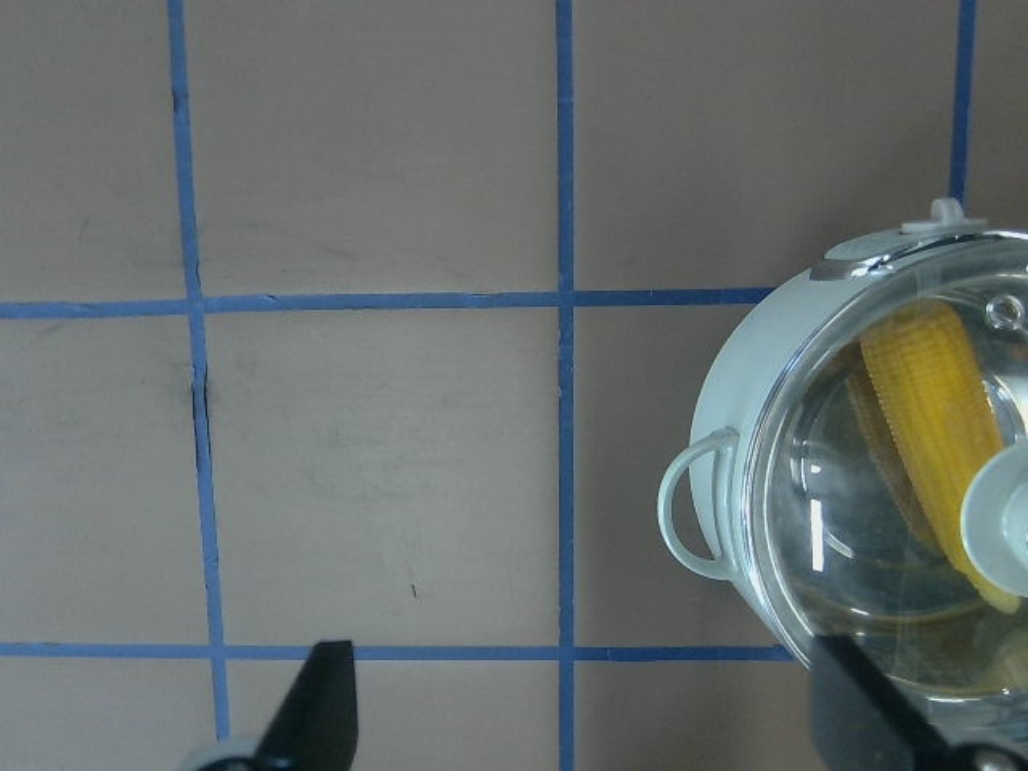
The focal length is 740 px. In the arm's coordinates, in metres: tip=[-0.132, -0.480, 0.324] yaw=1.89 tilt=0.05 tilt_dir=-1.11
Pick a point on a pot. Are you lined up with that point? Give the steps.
Pot: pixel (750, 421)
Going straight down, the gripper lands at: (560, 420)
Gap right in the picture ≈ 0.088 m
Gap up in the picture ≈ 0.020 m
Picture right, in the arm's axes = (cos(yaw), sin(yaw)) = (cos(1.89), sin(1.89)) = (-0.314, 0.949)
Picture up, in the arm's axes = (-sin(yaw), cos(yaw)) = (-0.949, -0.314)
Move = gap right × picture right + gap up × picture up = 0.088 × (-0.314, 0.949) + 0.020 × (-0.949, -0.314) = (-0.047, 0.077) m
Goal = tip + move = (-0.132, -0.480) + (-0.047, 0.077) = (-0.179, -0.403) m
Length of the move = √((-0.047)² + 0.077²) = 0.090 m
Lined up (within 0.02 m)? 0.090 ≥ 0.02, so no
